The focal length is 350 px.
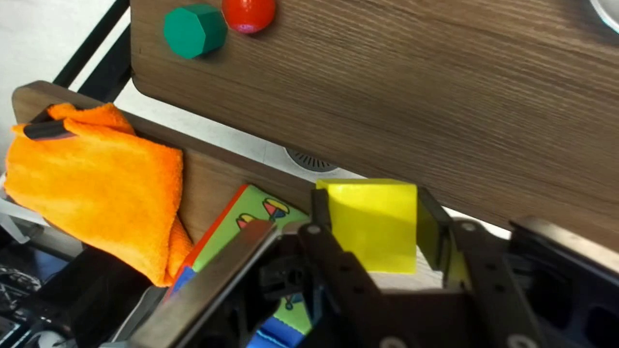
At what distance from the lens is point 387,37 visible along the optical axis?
0.283 metres

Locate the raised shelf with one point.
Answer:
(207, 193)

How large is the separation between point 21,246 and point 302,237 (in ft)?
7.267

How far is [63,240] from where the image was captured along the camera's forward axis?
173.9cm

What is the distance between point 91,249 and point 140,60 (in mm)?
1309

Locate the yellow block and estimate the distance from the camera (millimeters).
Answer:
(371,230), 158 millimeters

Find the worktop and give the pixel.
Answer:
(435,87)

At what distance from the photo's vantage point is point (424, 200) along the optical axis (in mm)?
154

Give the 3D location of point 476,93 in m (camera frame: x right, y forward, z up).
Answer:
(0.135, 0.285, 0.065)

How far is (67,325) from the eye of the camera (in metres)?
1.221

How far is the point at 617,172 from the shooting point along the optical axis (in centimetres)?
28.4

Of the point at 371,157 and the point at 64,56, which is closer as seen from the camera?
the point at 371,157

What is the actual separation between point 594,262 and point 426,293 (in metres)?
0.052

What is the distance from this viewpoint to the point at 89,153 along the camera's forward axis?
230 millimetres

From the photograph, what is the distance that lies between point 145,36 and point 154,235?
20.5 centimetres

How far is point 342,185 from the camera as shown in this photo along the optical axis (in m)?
0.158

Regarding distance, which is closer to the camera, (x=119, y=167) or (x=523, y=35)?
(x=119, y=167)

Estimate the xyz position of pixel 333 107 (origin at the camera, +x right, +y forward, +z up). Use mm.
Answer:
(23, 324, 61)

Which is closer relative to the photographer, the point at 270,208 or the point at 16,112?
the point at 270,208

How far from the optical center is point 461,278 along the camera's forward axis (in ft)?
0.352
